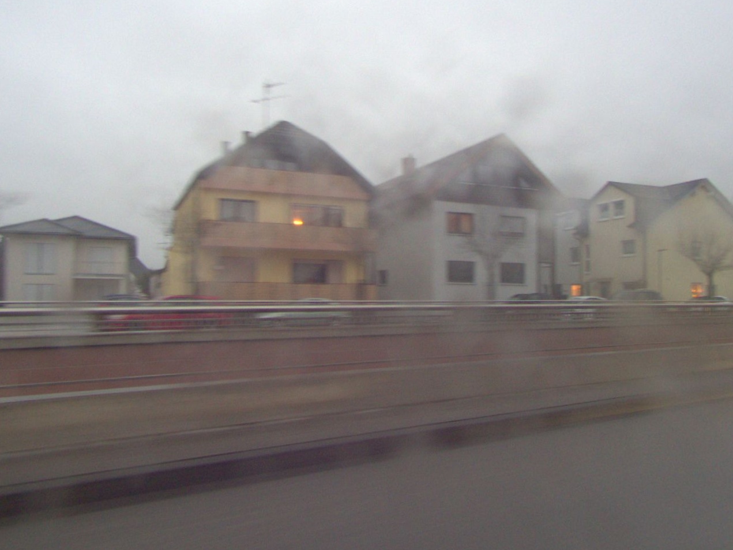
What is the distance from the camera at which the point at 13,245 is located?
4114cm

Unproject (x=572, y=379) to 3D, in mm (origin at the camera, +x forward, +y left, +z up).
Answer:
(7583, -2663, -1303)

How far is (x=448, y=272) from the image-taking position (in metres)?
33.2

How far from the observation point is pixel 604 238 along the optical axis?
4319cm

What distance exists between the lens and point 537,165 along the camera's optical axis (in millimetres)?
35293

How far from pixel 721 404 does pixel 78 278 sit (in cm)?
4641

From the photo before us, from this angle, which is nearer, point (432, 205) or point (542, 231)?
point (432, 205)

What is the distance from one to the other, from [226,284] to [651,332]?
20336 mm

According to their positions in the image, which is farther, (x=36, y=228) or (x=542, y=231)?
(x=36, y=228)

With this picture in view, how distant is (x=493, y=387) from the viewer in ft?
22.1

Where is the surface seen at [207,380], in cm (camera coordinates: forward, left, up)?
(1335, 382, -241)

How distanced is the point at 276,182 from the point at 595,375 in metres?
22.7

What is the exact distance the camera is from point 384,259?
124ft

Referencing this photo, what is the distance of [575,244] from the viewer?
47685 mm

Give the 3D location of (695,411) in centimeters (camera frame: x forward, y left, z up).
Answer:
(684, -378, -151)

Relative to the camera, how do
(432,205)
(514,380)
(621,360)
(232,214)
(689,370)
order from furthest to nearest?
(432,205), (232,214), (689,370), (621,360), (514,380)

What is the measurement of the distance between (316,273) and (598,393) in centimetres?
2366

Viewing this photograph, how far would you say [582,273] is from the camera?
45.1m

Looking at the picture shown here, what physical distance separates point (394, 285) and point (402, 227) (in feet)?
11.9

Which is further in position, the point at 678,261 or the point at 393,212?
the point at 678,261

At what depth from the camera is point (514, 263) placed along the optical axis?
116ft

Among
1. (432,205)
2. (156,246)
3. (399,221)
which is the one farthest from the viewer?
(399,221)

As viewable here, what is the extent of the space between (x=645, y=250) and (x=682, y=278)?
420 centimetres
